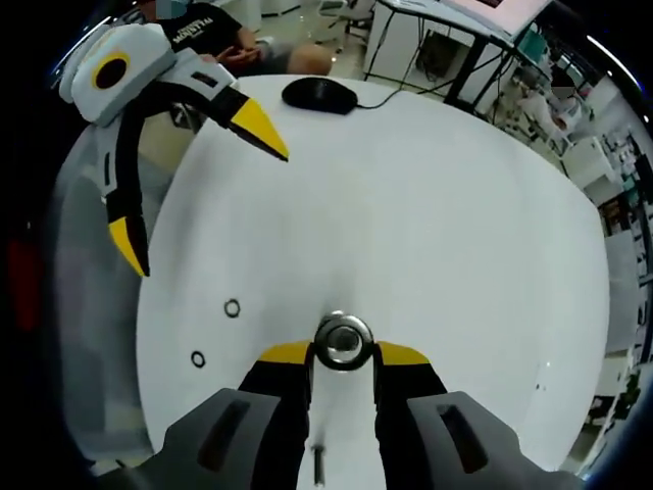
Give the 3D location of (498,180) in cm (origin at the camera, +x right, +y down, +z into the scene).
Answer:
(25.5, -10.8, 25.1)

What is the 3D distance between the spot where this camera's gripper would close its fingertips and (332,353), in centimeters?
0.6

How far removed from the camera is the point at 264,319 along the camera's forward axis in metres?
0.188

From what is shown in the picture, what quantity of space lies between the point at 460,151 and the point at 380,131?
0.127 m

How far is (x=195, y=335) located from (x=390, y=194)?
0.259 meters

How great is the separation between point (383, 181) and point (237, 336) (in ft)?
0.738

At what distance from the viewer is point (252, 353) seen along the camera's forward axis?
17.9 centimetres

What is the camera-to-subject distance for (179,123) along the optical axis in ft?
2.451

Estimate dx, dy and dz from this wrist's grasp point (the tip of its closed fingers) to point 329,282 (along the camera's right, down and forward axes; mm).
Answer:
(-9, -31, 75)

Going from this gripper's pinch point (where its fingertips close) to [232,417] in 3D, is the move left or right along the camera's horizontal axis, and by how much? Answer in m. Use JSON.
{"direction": "left", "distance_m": 0.034}

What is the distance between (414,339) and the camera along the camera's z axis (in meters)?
0.190

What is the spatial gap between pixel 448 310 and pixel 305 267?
0.508ft

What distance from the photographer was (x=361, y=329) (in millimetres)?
128

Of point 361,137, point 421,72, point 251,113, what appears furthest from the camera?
point 421,72

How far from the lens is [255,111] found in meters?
0.109

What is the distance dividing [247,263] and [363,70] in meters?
1.662

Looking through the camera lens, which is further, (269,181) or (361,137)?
(361,137)

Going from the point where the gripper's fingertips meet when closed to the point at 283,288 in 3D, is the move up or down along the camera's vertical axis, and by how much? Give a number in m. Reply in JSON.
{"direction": "up", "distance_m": 0.026}

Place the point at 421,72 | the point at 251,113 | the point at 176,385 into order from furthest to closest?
the point at 421,72
the point at 176,385
the point at 251,113

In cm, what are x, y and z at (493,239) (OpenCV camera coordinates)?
(20.5, -1.3, 22.4)

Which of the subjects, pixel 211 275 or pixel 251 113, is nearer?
pixel 251 113

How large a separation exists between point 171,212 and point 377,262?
24.8cm

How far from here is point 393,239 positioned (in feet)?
0.706

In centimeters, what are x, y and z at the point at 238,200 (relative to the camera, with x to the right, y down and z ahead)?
(-10.5, -5.4, 21.7)

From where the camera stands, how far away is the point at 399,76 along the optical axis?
1.106m

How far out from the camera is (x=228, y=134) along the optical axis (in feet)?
0.792
